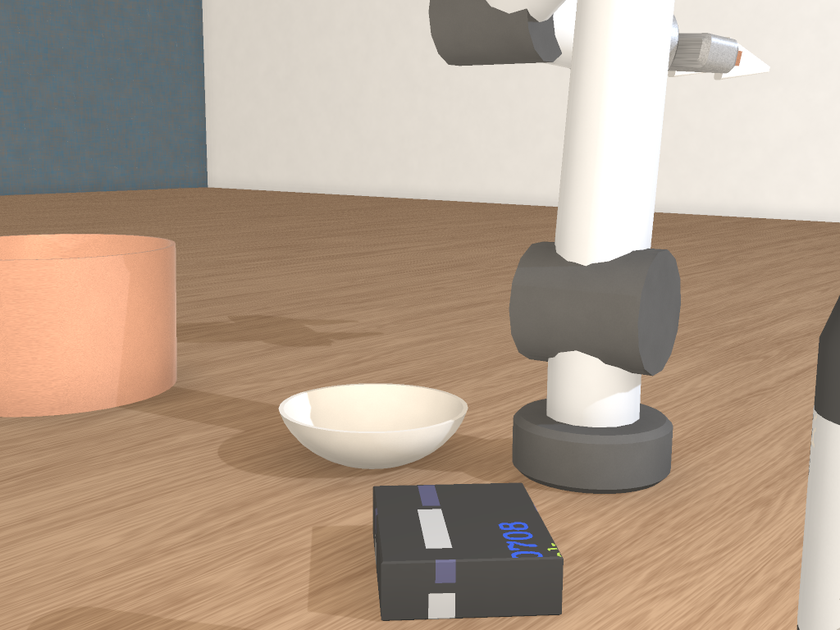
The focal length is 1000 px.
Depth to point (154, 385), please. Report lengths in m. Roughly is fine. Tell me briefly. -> The range from the camera to point (154, 385) is 0.8 m.
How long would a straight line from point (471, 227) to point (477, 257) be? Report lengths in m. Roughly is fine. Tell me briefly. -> As the crow flies, point (471, 227) to point (477, 257) is 0.6 m.
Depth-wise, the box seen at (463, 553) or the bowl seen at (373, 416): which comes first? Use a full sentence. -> Between the box seen at (463, 553) and the bowl seen at (373, 416), the one closer to the camera is the box.
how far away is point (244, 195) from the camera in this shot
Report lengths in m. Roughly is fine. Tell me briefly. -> The depth at point (244, 195) is 3.5 m.
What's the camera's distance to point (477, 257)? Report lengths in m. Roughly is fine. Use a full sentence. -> From the viewpoint of this photo, point (477, 257) is 1.7 m away.
